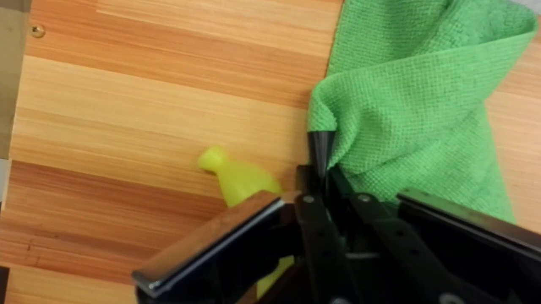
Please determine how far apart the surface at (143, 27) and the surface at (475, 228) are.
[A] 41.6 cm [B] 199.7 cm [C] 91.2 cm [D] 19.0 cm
D

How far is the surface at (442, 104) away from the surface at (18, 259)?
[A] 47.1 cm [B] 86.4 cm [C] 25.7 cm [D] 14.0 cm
C

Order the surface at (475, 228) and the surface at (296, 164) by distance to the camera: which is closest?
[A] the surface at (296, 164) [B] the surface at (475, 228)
B

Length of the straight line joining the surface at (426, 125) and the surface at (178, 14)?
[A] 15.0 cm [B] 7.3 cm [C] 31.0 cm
A

